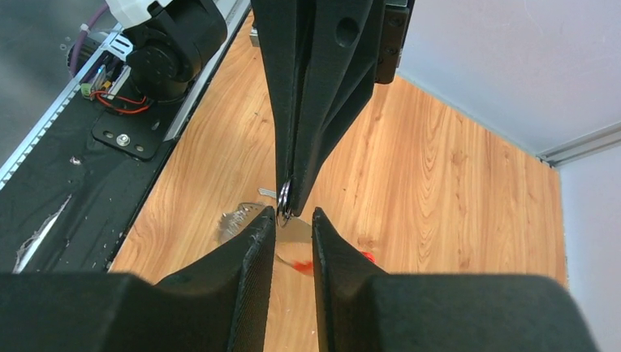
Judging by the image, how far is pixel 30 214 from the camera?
335 mm

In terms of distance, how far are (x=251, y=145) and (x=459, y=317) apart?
0.45 metres

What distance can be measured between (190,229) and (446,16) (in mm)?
522

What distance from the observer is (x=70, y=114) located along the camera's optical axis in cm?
37.9

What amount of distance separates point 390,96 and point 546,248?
0.41m

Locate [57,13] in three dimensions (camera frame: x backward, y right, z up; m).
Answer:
(-0.410, -0.306, 0.196)

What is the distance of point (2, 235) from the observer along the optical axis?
322 millimetres

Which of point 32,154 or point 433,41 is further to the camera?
point 433,41

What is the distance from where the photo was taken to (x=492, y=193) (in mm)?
636

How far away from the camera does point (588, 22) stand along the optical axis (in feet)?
1.74

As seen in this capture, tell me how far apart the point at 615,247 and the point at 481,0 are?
488mm

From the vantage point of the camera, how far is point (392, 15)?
144 millimetres

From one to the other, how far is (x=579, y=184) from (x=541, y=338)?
0.87 meters

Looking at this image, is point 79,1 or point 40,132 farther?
point 79,1

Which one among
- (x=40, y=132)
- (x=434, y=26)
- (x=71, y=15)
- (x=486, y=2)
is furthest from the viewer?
(x=434, y=26)

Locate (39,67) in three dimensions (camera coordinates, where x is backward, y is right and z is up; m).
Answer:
(-0.382, -0.304, 0.121)

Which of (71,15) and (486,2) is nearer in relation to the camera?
(71,15)

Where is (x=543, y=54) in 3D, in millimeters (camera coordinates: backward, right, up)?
(-591, 398, 208)

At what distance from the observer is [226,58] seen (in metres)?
0.49

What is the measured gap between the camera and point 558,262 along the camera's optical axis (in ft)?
2.14

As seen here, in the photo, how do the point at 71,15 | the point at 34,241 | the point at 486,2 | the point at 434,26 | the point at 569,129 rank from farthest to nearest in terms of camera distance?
the point at 569,129 → the point at 434,26 → the point at 486,2 → the point at 71,15 → the point at 34,241

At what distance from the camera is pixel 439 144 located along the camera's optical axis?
0.62 meters

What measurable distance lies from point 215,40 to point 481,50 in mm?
490
